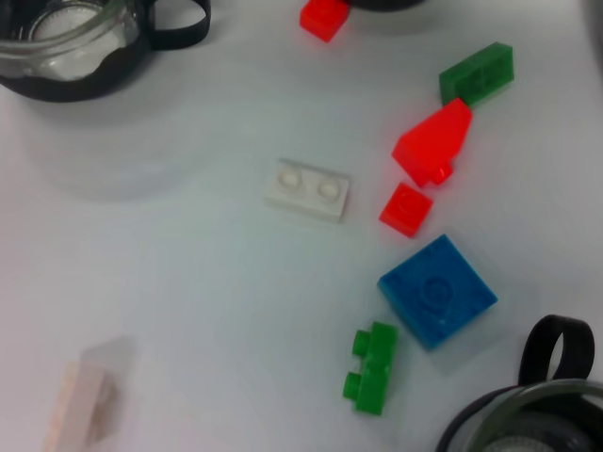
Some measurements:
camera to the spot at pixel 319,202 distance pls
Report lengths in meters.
0.225 m.
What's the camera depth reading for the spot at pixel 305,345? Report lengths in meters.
Around 0.214 m.
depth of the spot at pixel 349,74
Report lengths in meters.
Estimated at 0.250 m.
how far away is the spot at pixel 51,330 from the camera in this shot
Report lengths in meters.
That's 0.211 m.
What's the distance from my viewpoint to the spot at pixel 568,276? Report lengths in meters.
I'd estimate 0.227 m.
